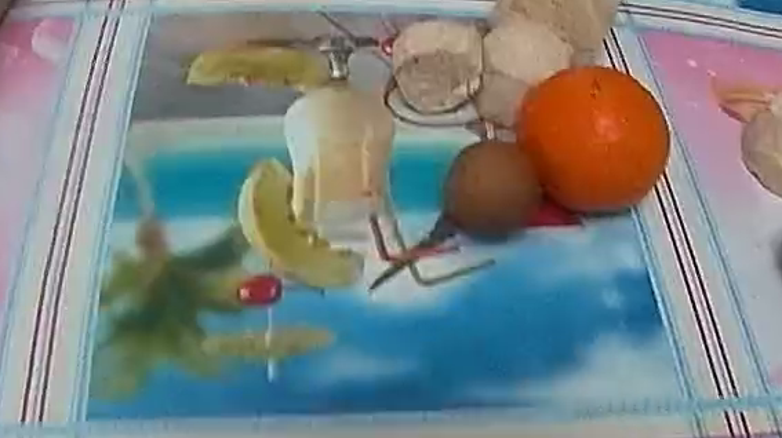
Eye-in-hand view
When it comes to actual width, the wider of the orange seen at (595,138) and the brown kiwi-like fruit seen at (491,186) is the orange.
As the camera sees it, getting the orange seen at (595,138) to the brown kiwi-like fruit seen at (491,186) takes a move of 22mm to the left, 11mm down and 2mm back.
